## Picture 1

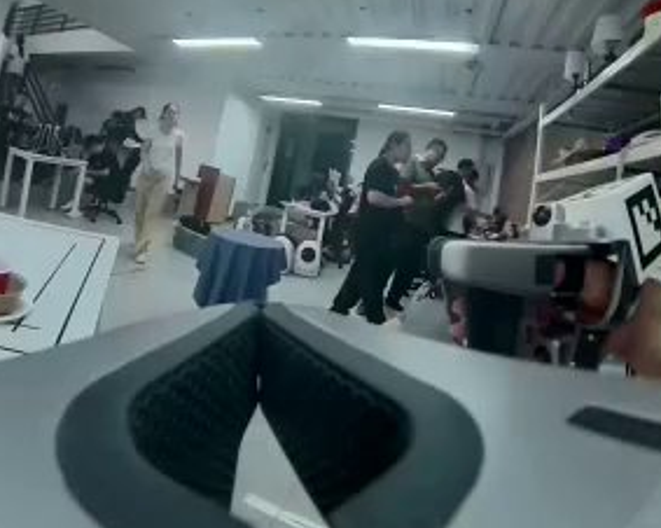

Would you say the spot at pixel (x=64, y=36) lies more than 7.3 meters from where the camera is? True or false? False
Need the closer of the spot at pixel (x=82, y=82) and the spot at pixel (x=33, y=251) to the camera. The spot at pixel (x=33, y=251)
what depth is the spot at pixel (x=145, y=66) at About 4.20 meters
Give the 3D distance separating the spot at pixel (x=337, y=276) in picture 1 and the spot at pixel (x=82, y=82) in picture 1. About 4.75 meters
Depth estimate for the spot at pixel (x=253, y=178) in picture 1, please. About 5.01 meters
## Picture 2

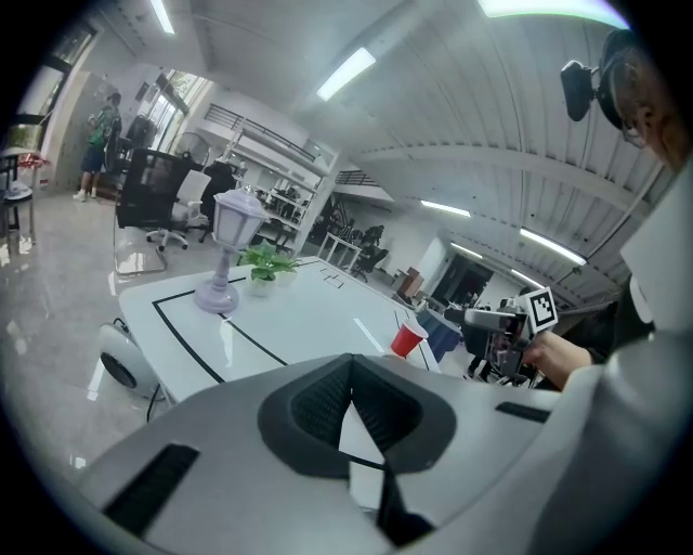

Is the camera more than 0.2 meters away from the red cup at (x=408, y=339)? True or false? True
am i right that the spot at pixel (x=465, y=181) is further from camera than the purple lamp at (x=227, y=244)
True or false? True
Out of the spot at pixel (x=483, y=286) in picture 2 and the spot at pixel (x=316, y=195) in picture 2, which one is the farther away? The spot at pixel (x=483, y=286) in picture 2
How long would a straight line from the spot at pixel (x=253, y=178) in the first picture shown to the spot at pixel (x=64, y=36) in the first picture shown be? About 3.76 meters
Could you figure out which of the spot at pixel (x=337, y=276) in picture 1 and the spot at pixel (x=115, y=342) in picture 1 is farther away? The spot at pixel (x=337, y=276) in picture 1
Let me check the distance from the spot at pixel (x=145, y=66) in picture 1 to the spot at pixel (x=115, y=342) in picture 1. About 5.69 meters
